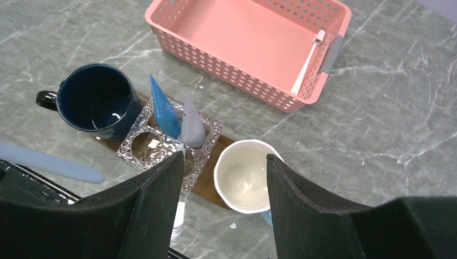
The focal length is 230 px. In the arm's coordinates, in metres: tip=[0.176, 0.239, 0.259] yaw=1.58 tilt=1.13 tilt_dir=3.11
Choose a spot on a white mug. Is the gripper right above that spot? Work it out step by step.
White mug: pixel (240, 169)
Where the gripper would land: (219, 172)
Gap right in the image ≈ 0.024 m
Gap up in the image ≈ 0.003 m
Image right, in the arm's axes = (cos(yaw), sin(yaw)) = (cos(1.58), sin(1.58)) = (-0.009, 1.000)
Image up, in the arm's axes = (-sin(yaw), cos(yaw)) = (-1.000, -0.009)
Move = gap right · image right + gap up · image up = 0.024 · (-0.009, 1.000) + 0.003 · (-1.000, -0.009) = (-0.003, 0.024) m
New position = tip + move = (0.176, 0.239) + (-0.003, 0.024) = (0.173, 0.263) m
Length of the move = √((-0.003)² + 0.024²) = 0.024 m
Lined up (within 0.02 m)? 0.024 ≥ 0.02, so no
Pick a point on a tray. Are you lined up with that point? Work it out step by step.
Tray: pixel (203, 189)
Where the gripper would land: (219, 172)
Gap right in the image ≈ -0.021 m
Gap up in the image ≈ -0.018 m
Image right, in the arm's axes = (cos(yaw), sin(yaw)) = (cos(1.58), sin(1.58)) = (-0.009, 1.000)
Image up, in the arm's axes = (-sin(yaw), cos(yaw)) = (-1.000, -0.009)
Move = gap right · image right + gap up · image up = -0.021 · (-0.009, 1.000) + (-0.018) · (-1.000, -0.009) = (0.018, -0.021) m
New position = tip + move = (0.176, 0.239) + (0.018, -0.021) = (0.194, 0.218) m
Length of the move = √(0.018² + (-0.021)²) = 0.028 m
Lined up (within 0.02 m)? 0.028 ≥ 0.02, so no
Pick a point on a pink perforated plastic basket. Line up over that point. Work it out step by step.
Pink perforated plastic basket: pixel (243, 39)
Where the gripper would land: (219, 172)
Gap right in the image ≈ 0.046 m
Gap up in the image ≈ 0.268 m
Image right, in the arm's axes = (cos(yaw), sin(yaw)) = (cos(1.58), sin(1.58)) = (-0.009, 1.000)
Image up, in the arm's axes = (-sin(yaw), cos(yaw)) = (-1.000, -0.009)
Move = gap right · image right + gap up · image up = 0.046 · (-0.009, 1.000) + 0.268 · (-1.000, -0.009) = (-0.268, 0.044) m
New position = tip + move = (0.176, 0.239) + (-0.268, 0.044) = (-0.092, 0.283) m
Length of the move = √((-0.268)² + 0.044²) = 0.272 m
Lined up before moving (within 0.02 m)? 0.272 ≥ 0.02, so no
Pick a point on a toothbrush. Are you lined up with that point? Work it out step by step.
Toothbrush: pixel (321, 34)
Where the gripper would land: (219, 172)
Gap right in the image ≈ 0.200 m
Gap up in the image ≈ 0.276 m
Image right, in the arm's axes = (cos(yaw), sin(yaw)) = (cos(1.58), sin(1.58)) = (-0.009, 1.000)
Image up, in the arm's axes = (-sin(yaw), cos(yaw)) = (-1.000, -0.009)
Move = gap right · image right + gap up · image up = 0.200 · (-0.009, 1.000) + 0.276 · (-1.000, -0.009) = (-0.278, 0.198) m
New position = tip + move = (0.176, 0.239) + (-0.278, 0.198) = (-0.102, 0.437) m
Length of the move = √((-0.278)² + 0.198²) = 0.341 m
Lined up (within 0.02 m)? 0.341 ≥ 0.02, so no
